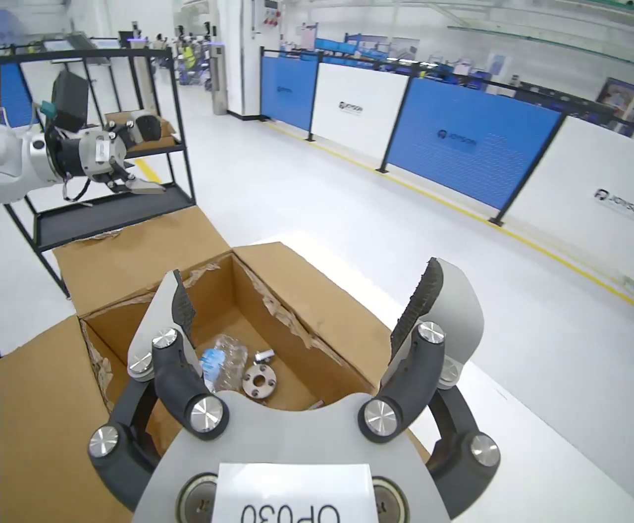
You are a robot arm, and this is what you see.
- measured depth of pixel (401, 135): 2.6 metres.
- distance camera to pixel (501, 485): 0.3 metres.
- pixel (488, 234) camera distance: 2.1 metres.
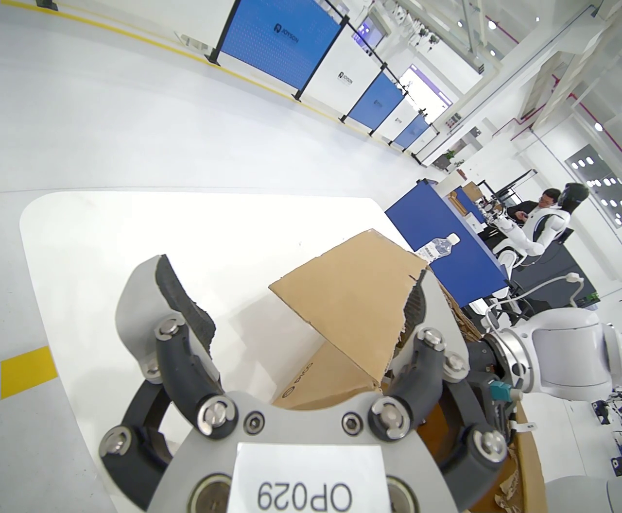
- measured depth of pixel (429, 191): 1.1 metres.
- distance camera to pixel (339, 106): 3.9 metres.
- pixel (76, 103) camera distance: 1.1 metres.
